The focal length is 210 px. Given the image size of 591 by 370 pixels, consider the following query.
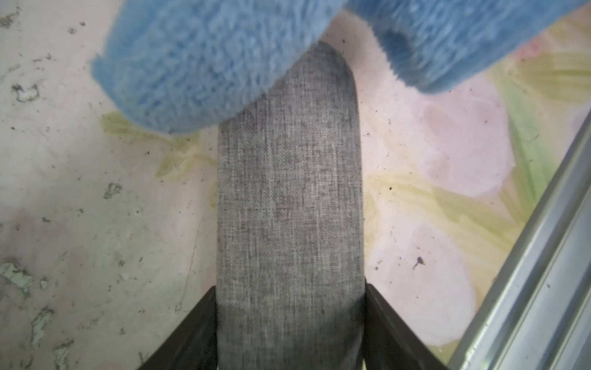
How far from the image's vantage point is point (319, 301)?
0.263 feet

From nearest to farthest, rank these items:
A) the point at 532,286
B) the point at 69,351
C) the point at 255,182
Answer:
the point at 255,182 → the point at 69,351 → the point at 532,286

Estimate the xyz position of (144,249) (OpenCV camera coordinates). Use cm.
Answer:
(-7.7, 3.3, 10.8)

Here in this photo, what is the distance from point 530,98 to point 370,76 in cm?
10.7

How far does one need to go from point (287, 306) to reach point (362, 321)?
0.109ft

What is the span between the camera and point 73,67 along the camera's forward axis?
11.0cm

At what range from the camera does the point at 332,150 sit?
79 mm

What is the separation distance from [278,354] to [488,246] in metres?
0.134

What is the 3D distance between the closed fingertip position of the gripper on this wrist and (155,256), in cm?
7.4

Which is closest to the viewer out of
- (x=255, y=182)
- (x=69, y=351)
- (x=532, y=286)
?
(x=255, y=182)

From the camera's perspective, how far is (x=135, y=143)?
0.111 metres

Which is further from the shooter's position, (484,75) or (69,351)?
(484,75)

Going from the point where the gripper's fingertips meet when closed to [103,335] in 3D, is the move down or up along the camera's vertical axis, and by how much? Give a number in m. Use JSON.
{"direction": "down", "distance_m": 0.023}

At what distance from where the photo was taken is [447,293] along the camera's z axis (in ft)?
0.395

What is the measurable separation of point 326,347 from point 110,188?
126 mm

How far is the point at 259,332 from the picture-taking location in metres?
0.078

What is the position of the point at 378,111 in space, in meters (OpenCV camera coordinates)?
(0.052, -0.039, 0.123)

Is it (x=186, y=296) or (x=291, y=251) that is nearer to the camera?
(x=291, y=251)

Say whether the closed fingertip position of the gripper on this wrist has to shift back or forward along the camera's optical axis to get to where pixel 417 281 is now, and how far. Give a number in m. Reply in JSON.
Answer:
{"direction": "forward", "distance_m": 0.024}

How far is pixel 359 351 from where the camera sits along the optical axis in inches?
3.33

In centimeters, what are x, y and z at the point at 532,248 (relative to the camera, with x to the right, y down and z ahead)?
(14.7, 3.8, 12.6)

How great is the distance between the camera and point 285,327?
0.259ft

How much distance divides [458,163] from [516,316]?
0.299 ft

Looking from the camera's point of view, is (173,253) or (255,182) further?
(173,253)

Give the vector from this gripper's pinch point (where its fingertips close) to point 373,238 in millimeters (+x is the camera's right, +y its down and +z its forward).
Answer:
(47, -20, 23)

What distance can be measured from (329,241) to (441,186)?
0.089 meters

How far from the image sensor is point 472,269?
12.3 cm
